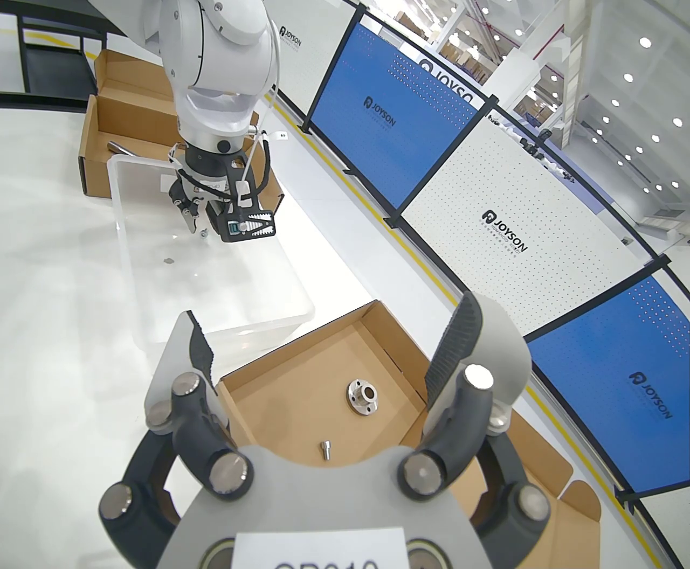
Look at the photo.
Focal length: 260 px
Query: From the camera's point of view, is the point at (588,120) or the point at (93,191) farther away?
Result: point at (588,120)
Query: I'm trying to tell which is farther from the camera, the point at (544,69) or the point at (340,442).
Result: point at (544,69)
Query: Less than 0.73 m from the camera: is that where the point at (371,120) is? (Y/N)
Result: N
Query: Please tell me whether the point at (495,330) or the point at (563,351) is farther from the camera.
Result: point at (563,351)
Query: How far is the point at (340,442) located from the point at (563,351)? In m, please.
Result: 1.62
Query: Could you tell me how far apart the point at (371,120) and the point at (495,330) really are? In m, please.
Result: 1.55
